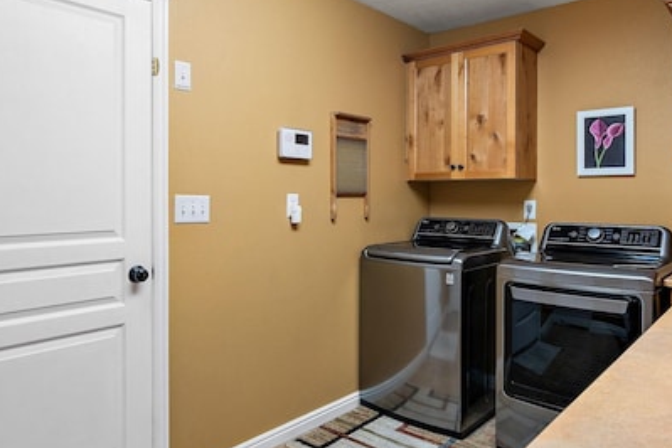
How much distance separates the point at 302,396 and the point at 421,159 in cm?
161

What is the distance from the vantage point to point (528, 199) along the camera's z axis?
314 centimetres

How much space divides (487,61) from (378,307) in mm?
1568

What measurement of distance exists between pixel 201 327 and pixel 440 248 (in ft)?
4.73

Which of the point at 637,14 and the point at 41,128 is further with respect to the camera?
the point at 637,14

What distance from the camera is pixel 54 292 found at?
192 centimetres

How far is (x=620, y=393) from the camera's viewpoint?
923 millimetres

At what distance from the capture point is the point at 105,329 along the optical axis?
81.0 inches

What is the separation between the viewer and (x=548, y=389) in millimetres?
2421

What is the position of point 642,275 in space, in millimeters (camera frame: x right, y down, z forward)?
(1284, 213, 2108)

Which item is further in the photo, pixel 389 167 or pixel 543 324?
pixel 389 167

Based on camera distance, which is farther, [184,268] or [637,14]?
[637,14]

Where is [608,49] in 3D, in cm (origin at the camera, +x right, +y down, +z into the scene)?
(153, -98, 278)

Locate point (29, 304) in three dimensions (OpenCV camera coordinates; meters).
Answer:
(-1.05, 0.27, 1.87)

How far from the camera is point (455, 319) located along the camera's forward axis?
2704 mm

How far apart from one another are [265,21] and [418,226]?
5.48 feet

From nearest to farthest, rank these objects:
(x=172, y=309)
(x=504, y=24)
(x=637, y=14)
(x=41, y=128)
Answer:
(x=41, y=128) < (x=172, y=309) < (x=637, y=14) < (x=504, y=24)

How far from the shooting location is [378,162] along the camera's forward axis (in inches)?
126

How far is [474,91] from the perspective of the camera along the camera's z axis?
302 centimetres

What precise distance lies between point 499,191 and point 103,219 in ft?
7.54

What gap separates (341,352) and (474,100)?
1.67 meters

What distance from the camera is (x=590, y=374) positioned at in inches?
91.4

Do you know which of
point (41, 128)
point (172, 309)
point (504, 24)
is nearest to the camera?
point (41, 128)
